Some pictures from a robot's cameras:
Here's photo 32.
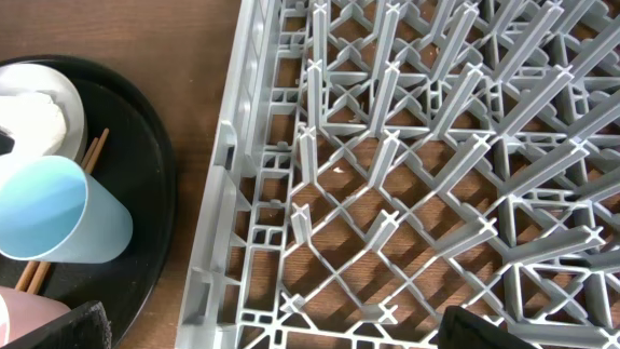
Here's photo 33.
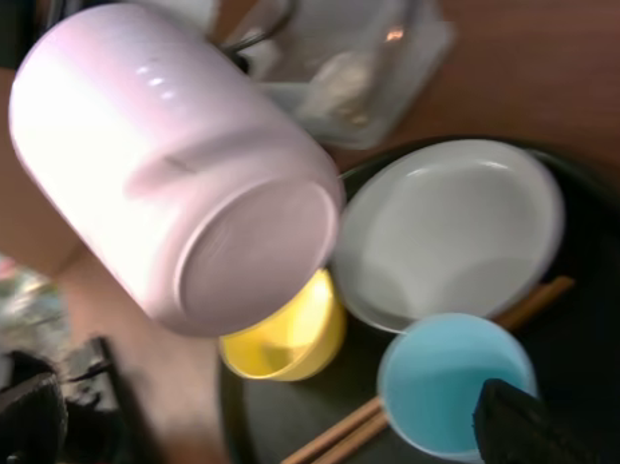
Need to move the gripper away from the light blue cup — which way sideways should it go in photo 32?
right
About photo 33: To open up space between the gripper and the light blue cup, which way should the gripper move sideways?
left
